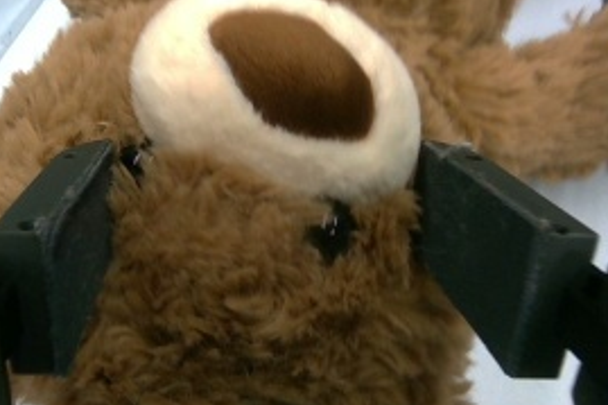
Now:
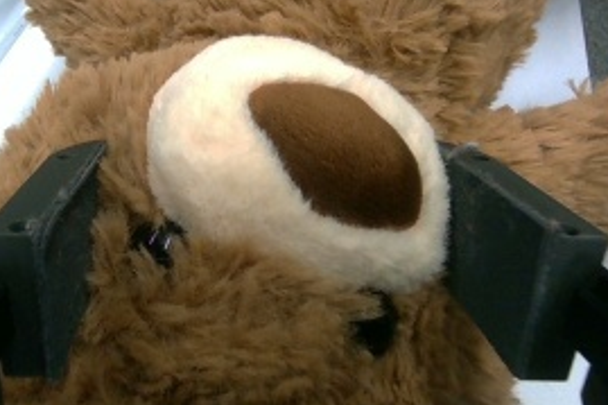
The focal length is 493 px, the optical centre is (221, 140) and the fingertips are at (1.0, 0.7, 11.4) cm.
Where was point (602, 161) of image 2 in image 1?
[598, 83]
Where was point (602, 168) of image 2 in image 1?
[598, 90]
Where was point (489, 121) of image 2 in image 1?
[483, 54]
